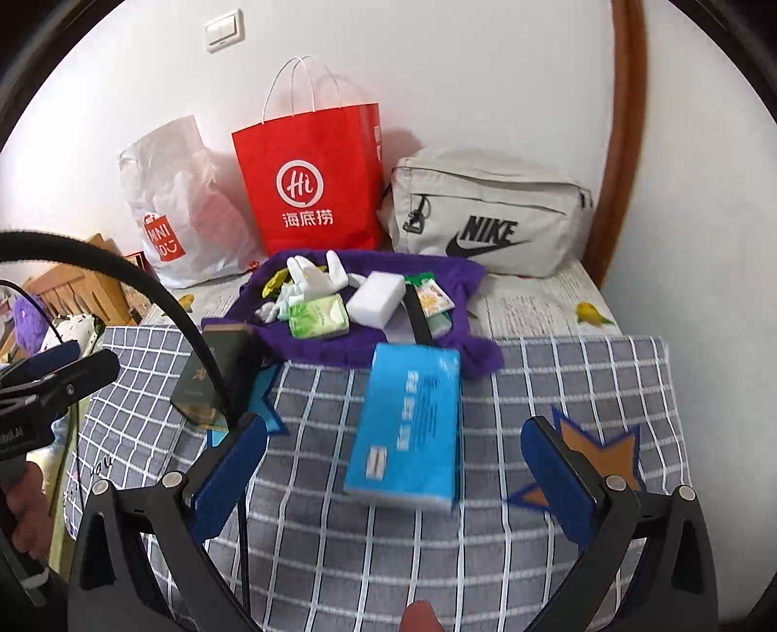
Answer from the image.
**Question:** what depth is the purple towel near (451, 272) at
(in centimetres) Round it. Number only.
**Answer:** 45

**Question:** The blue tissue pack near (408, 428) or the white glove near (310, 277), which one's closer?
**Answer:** blue tissue pack

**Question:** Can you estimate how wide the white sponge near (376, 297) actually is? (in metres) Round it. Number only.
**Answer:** 0.06

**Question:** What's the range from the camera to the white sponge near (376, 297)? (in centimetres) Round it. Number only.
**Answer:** 39

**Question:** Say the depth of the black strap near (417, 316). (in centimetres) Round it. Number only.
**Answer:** 40

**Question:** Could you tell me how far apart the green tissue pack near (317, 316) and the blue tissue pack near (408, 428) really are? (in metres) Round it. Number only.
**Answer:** 0.20

